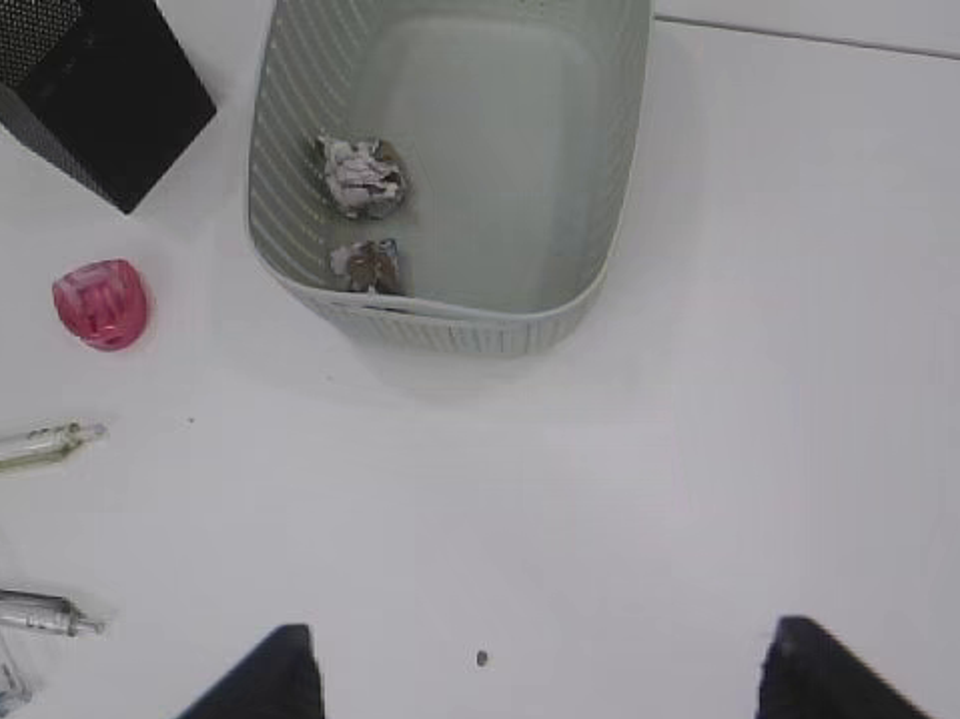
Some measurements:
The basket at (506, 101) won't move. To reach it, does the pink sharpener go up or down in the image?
up
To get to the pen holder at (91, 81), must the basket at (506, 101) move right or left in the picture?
left
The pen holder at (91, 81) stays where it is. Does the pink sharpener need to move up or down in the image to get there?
up
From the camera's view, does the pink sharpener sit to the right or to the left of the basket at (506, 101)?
left
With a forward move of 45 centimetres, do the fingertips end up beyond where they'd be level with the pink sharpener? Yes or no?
yes
